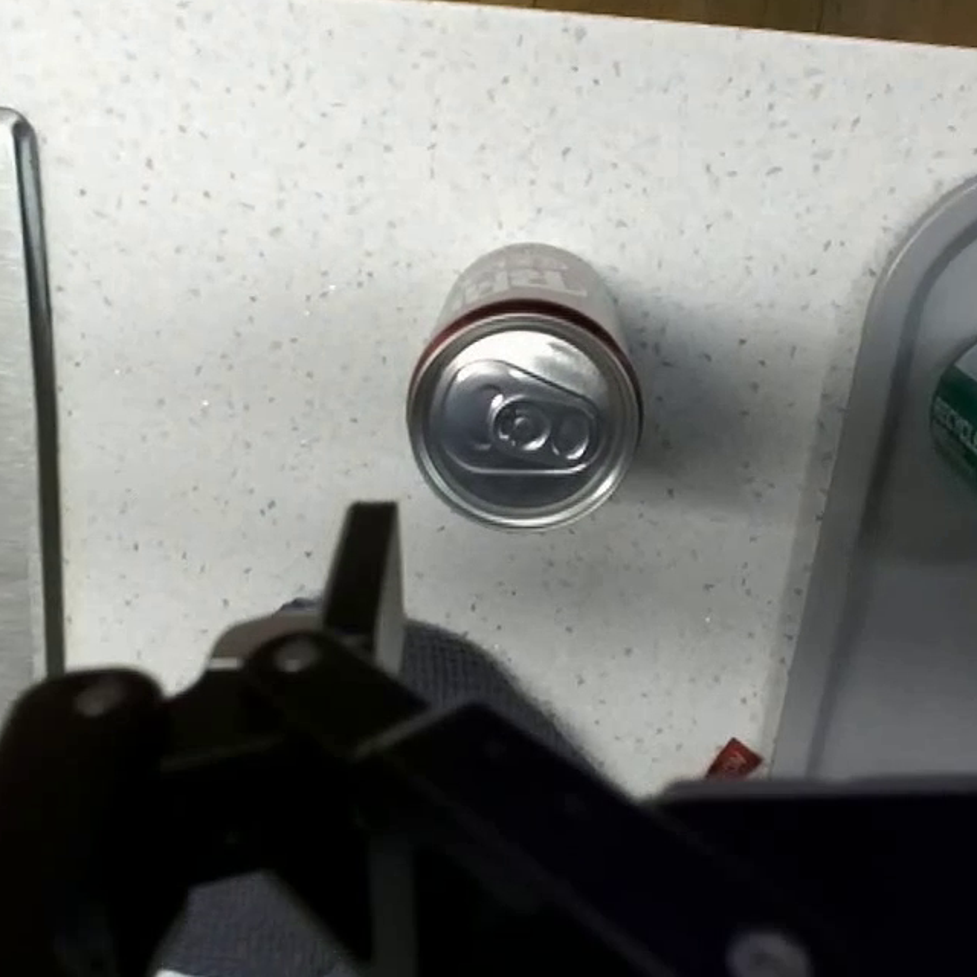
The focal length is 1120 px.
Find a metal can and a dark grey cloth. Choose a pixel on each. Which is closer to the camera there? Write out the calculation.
Metal can: at (524, 402), depth ≈ 25.7 cm
Dark grey cloth: at (226, 933), depth ≈ 38.3 cm
Depths: 25.7 < 38.3
Answer: metal can
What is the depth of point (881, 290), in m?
0.330
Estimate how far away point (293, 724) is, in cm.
10.5
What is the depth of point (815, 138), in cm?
33.2
